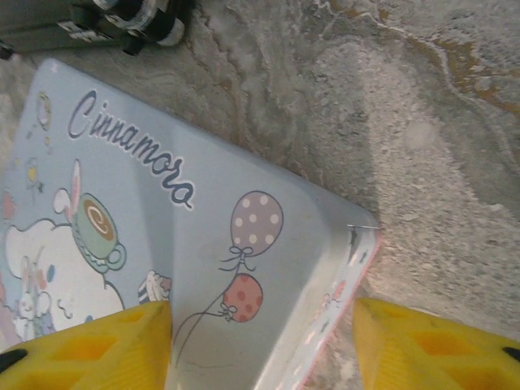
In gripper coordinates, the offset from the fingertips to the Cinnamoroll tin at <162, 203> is 33 millimeters to the left, 25 millimeters up and 23 millimeters forward.
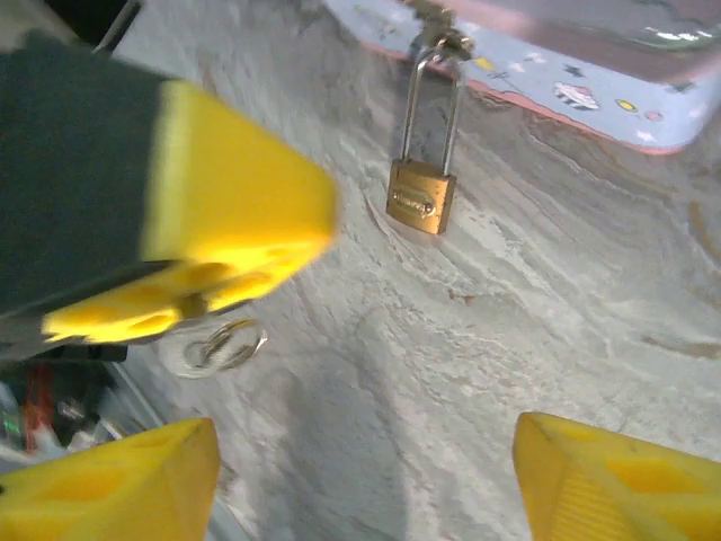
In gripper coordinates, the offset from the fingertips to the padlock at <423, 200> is 25 millimeters to the right, 17 millimeters up and 115 millimeters forward.
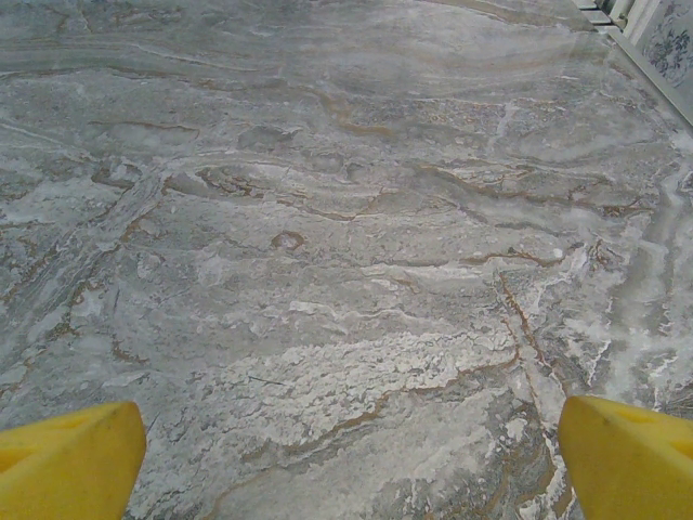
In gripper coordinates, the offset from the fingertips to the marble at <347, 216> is 2 millimeters to the left, 1 millimeter up and 128 millimeters forward.
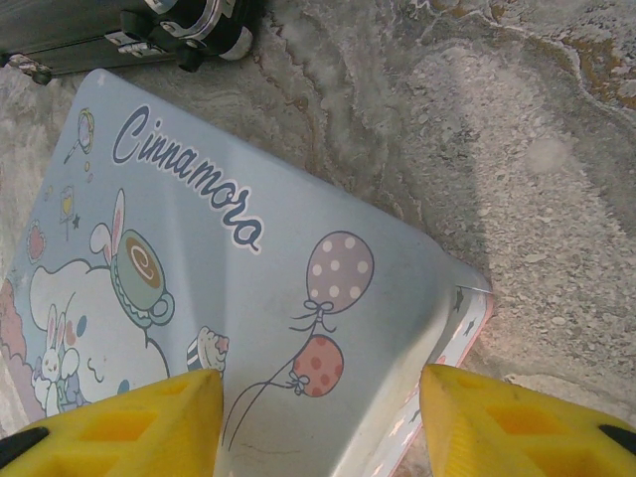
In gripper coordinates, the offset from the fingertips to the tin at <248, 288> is 19 millimeters to the left, 19 millimeters up and 14 millimeters forward.
